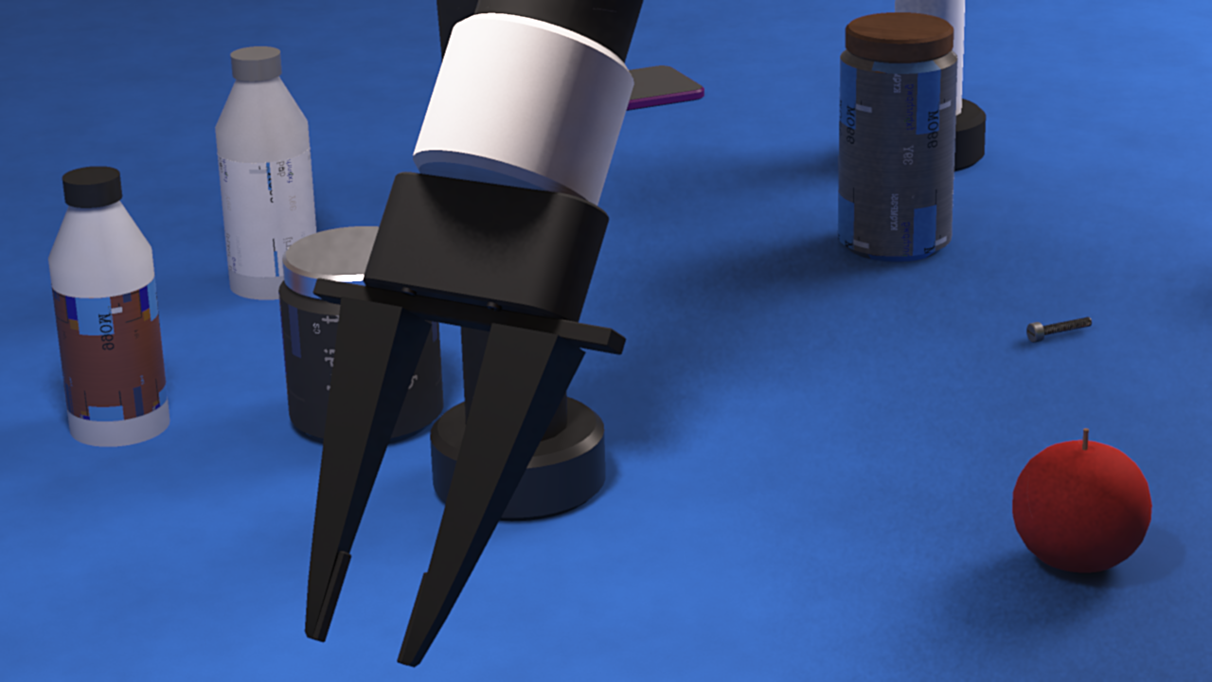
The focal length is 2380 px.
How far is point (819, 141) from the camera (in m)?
1.729
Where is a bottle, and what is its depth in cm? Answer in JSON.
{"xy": [107, 315], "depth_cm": 125.4}
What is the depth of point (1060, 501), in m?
1.098
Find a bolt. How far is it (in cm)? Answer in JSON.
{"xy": [1042, 331], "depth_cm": 137.6}
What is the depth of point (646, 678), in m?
1.050
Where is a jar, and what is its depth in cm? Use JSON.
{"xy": [897, 135], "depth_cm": 146.6}
